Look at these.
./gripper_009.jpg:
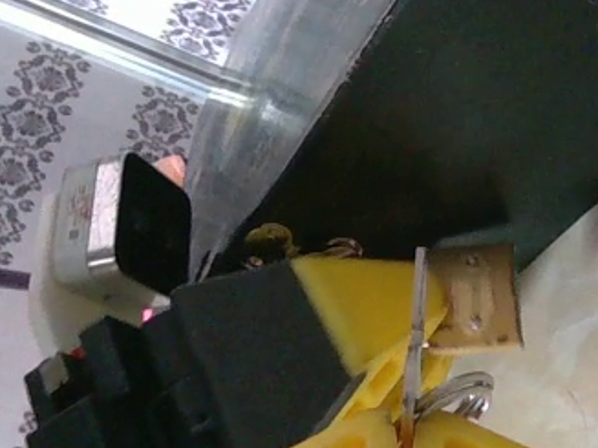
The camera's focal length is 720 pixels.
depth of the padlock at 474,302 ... 197 mm.
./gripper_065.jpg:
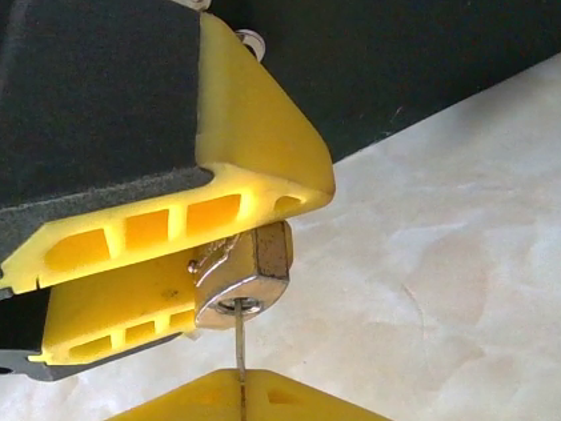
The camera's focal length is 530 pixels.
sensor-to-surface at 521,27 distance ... 147 mm.
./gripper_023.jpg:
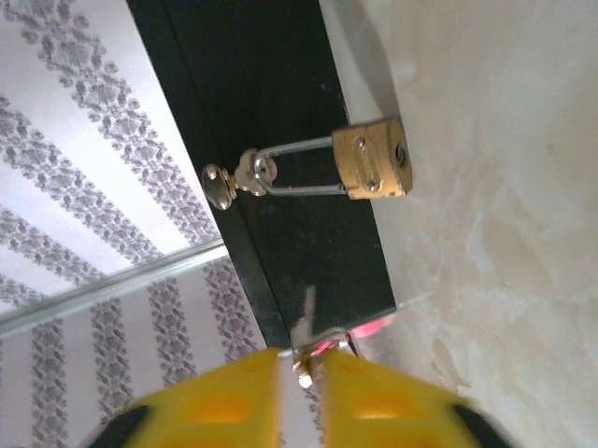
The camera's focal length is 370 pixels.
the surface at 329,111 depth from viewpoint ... 192 mm.
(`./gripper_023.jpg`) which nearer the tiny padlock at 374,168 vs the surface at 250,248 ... The tiny padlock at 374,168.
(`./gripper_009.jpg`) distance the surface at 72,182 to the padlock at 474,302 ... 131 mm.
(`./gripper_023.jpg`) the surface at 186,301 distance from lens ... 832 mm.
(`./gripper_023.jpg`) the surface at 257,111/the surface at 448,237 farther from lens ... The surface at 257,111.
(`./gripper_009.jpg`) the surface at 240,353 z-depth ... 178 mm.
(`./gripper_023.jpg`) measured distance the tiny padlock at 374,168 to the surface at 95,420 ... 843 mm.
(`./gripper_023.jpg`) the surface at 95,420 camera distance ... 730 mm.
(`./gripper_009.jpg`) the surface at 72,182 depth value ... 237 mm.
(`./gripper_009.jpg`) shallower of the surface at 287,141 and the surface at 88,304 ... The surface at 287,141.
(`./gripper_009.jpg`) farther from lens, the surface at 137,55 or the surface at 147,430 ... The surface at 137,55.
